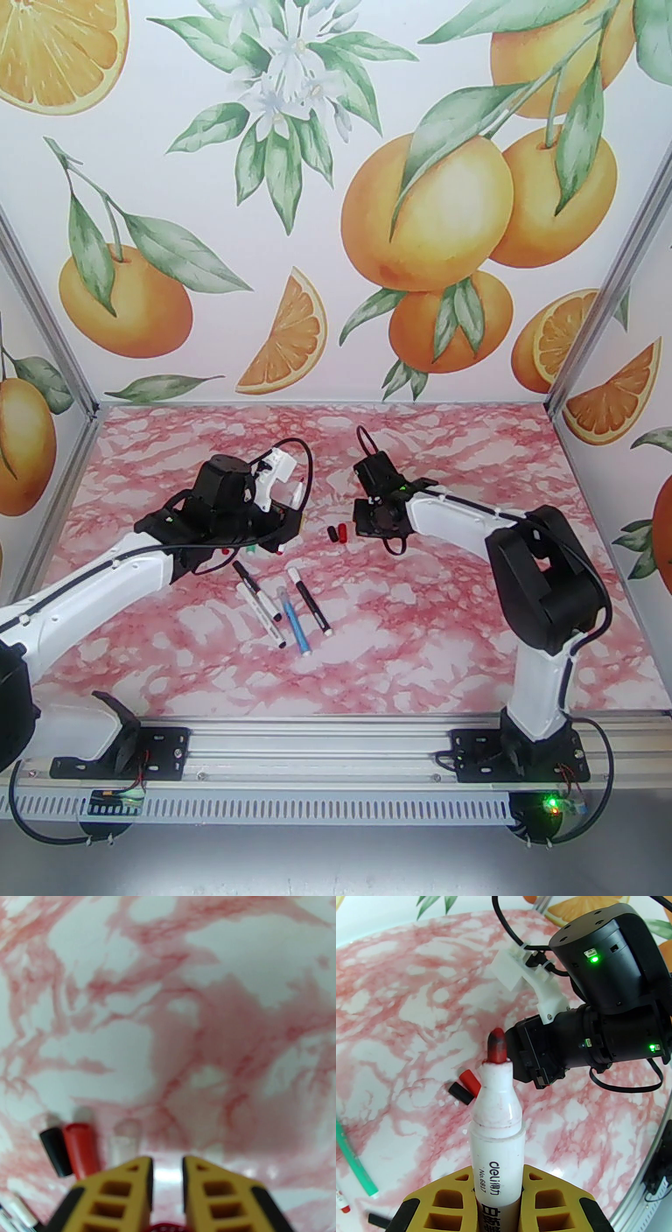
Can you confirm the pale cap at (124, 1140) lies to the right of the end effector?
a: Yes
b: No
b
How far must I push the gripper forward so the fingertips line up with the pale cap at (124, 1140)?
a: 24 mm
b: 39 mm
a
